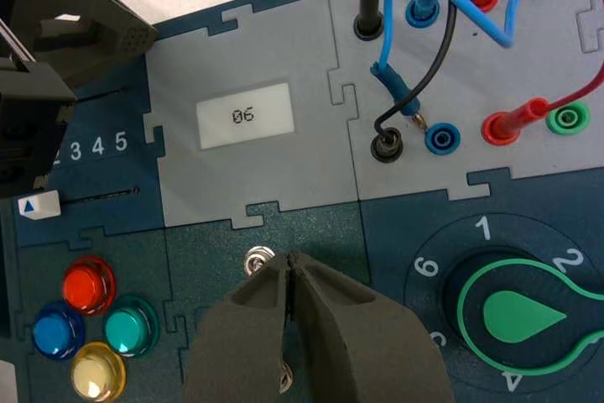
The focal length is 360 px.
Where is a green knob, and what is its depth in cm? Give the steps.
Location: (521, 315)
Edges: (515, 374), (559, 271)
Size in the image = √((559 - 515)² + (374 - 271)²) = 112 px
Physical size ≈ 3.9 cm
Depth = focal length · physical size / size in the image = 360 · 3.9 / 112 = 12.5 cm
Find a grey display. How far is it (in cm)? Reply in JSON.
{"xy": [245, 114], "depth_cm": 17.6}
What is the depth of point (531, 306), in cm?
12.5
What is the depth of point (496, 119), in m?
0.14
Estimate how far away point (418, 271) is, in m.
0.15
